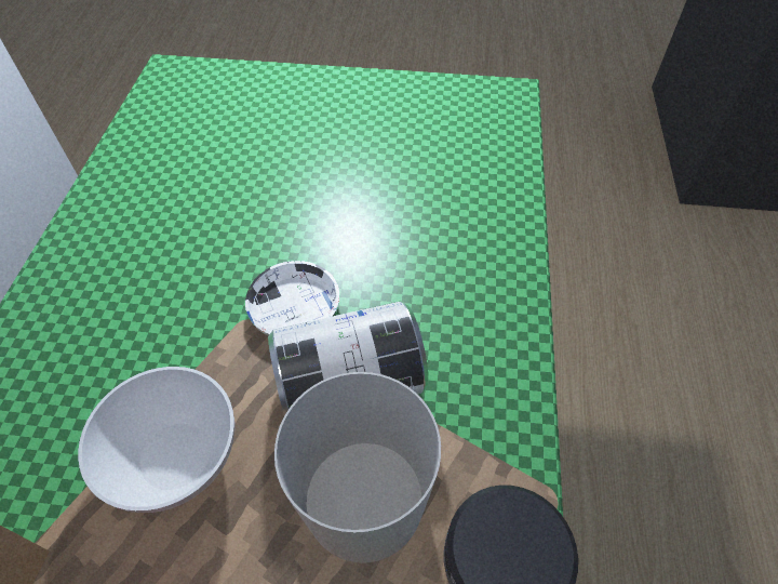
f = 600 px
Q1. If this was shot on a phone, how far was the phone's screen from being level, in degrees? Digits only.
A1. 36

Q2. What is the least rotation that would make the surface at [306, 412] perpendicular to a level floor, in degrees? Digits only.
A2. 3

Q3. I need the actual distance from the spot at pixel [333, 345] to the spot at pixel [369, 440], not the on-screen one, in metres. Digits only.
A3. 0.083

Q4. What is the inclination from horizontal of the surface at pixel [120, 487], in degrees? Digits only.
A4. 54

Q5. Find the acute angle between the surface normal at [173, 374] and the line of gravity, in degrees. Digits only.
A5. 77

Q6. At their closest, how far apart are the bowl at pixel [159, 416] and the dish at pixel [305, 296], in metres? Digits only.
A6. 0.070

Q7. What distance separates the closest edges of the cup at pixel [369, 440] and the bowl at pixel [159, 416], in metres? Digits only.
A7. 0.049

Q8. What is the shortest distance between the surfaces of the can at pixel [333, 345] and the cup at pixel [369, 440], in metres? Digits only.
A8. 0.012

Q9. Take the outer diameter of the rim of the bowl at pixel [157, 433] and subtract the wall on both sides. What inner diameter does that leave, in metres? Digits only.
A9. 0.102

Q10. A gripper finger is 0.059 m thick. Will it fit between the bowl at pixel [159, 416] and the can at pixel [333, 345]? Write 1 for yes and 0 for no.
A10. 0

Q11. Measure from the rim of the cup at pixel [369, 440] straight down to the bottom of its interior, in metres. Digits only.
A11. 0.100

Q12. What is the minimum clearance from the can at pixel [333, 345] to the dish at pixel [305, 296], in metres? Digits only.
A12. 0.015

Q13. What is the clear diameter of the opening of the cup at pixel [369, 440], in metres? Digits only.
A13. 0.096

